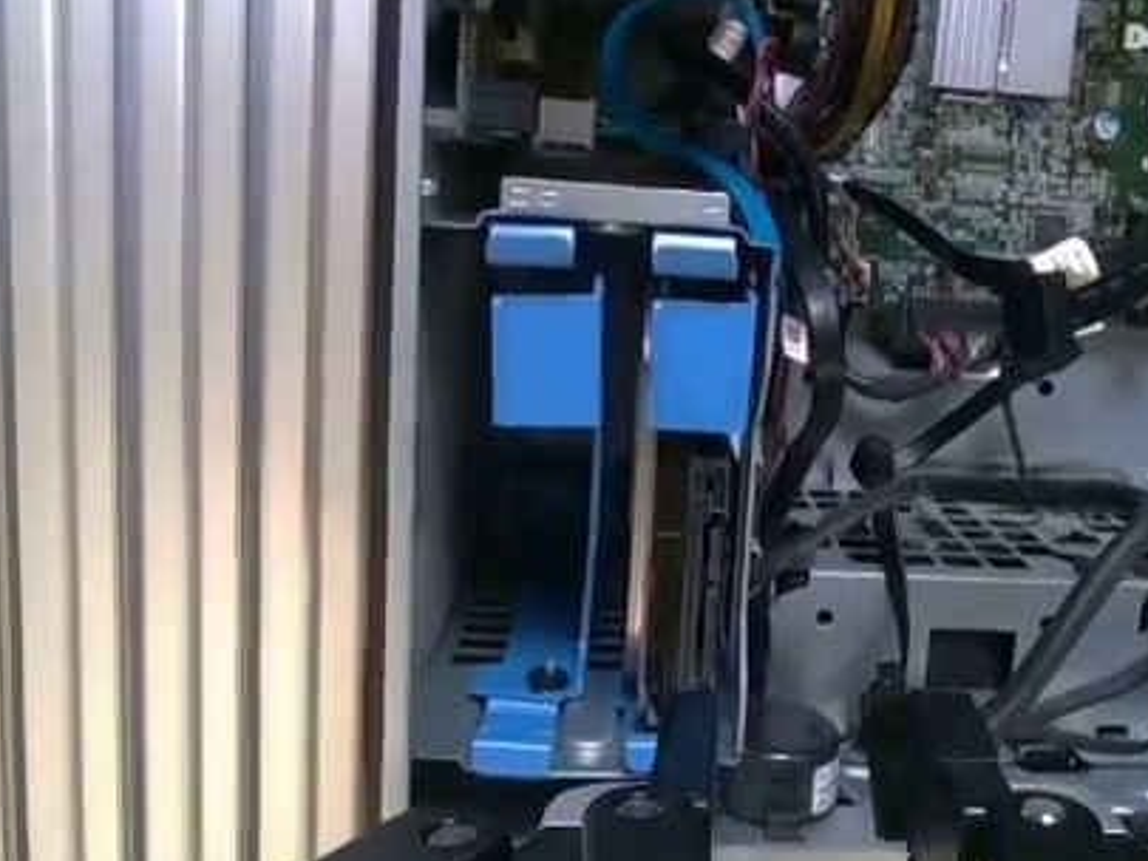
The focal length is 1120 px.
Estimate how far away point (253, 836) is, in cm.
39.8
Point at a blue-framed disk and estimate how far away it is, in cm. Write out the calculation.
Position in the image: (565, 355)
Edges: (531, 773), (549, 224)
Span in the image = √((549 - 531)² + (773 - 224)²) = 549 px
True span ≈ 11.0 cm
Depth = focal length · true span / span in the image = 1120 · 11.0 / 549 = 22.4 cm
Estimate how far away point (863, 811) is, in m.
0.250
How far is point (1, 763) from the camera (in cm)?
38.4
